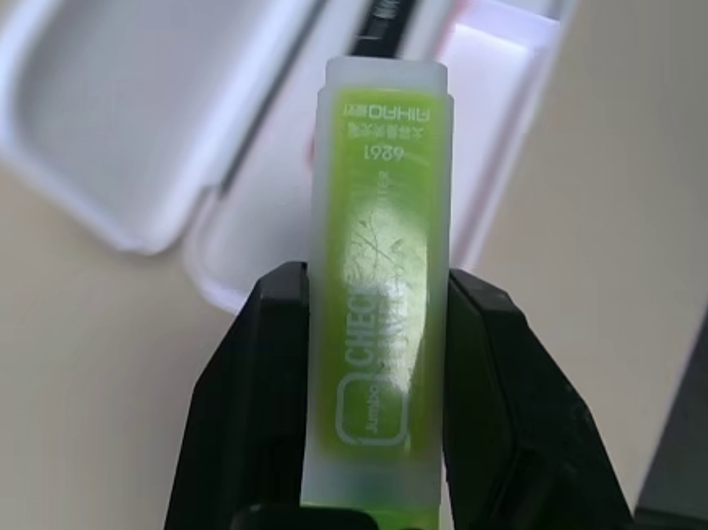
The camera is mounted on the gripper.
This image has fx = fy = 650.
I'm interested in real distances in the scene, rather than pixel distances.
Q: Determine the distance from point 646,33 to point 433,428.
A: Around 0.202 m, point to point.
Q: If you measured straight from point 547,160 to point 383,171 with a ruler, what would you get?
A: It's about 0.137 m.
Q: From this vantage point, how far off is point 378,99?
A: 0.110 m or so.
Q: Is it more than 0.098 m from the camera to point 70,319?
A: Yes.
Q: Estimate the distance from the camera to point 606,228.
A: Somewhere near 0.221 m.
